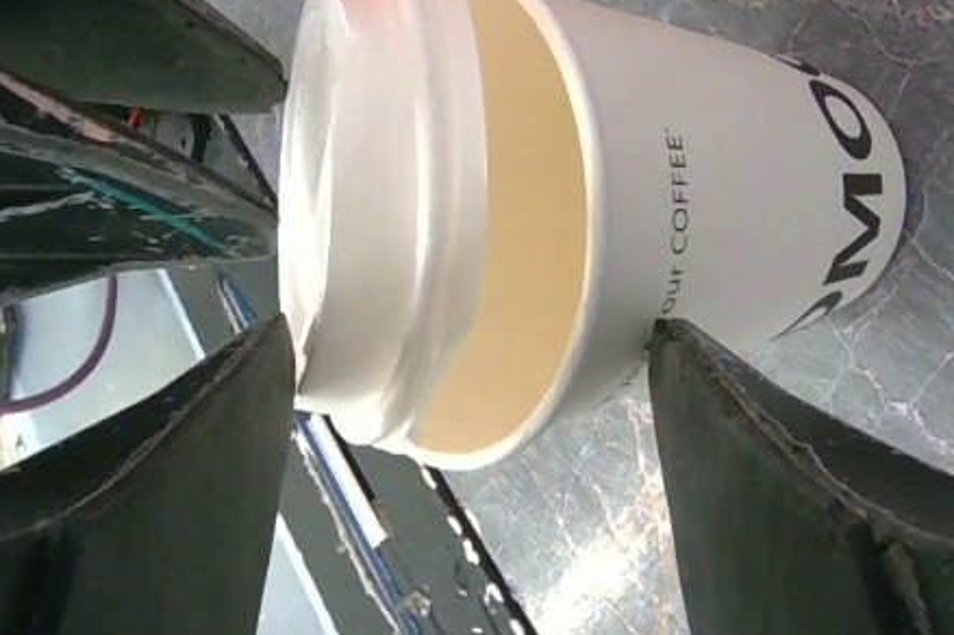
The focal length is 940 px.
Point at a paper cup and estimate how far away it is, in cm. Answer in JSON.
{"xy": [653, 240], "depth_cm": 15.1}
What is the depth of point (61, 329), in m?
0.726
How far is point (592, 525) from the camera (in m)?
0.297
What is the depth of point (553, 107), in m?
0.145
